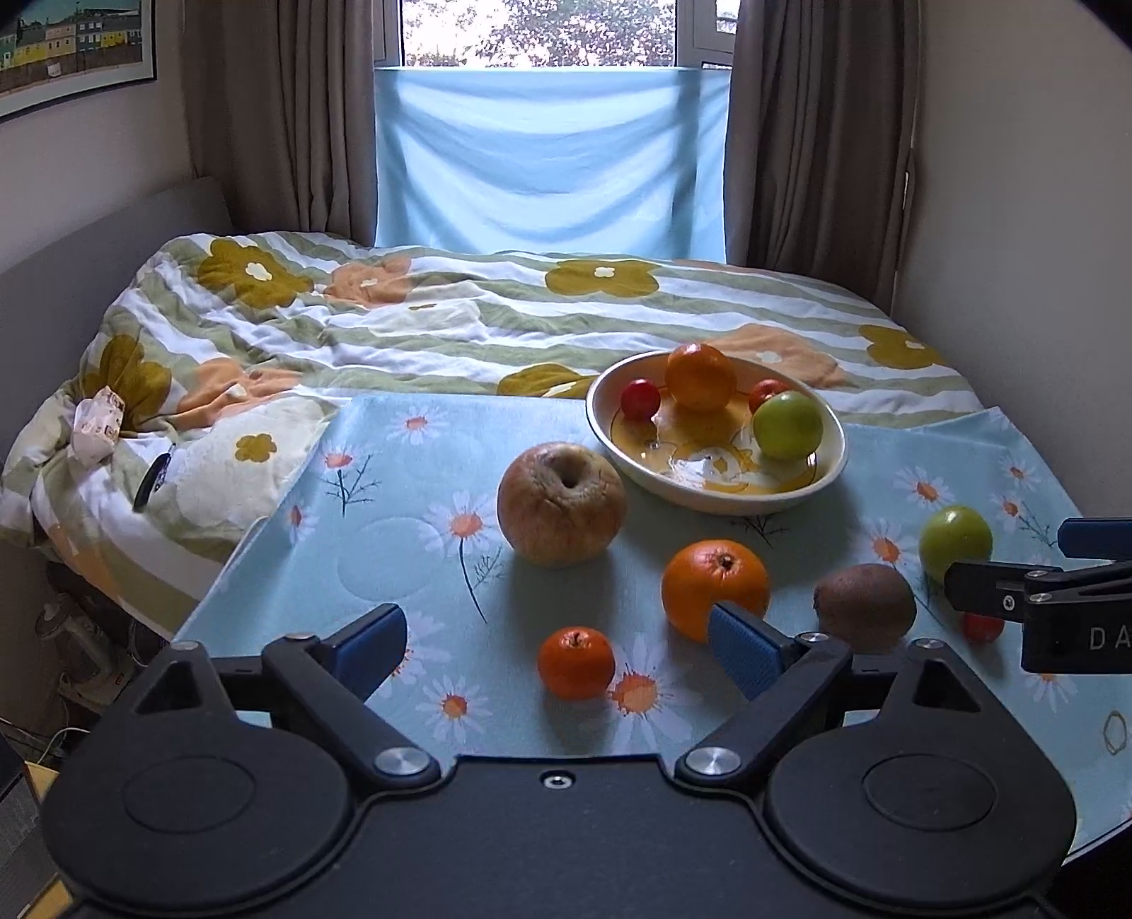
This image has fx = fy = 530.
[request] Is the measured width of the pale round fruit at x=559, y=502 above 10 cm? Format: JSON
[reply] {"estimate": false}
[request] Work out the camera-relative left/right, up/down and forward/back move that takes the large orange at x=709, y=572 to the spot where the pale round fruit at x=559, y=502 is. (in cm) Count right and up and forward as positive. Format: JSON
[reply] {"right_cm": -7, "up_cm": 3, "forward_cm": 2}
[request] Is the large orange at x=709, y=572 closer to the camera or farther from it than the bowl at x=697, y=461? Format: JSON
[reply] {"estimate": "closer"}
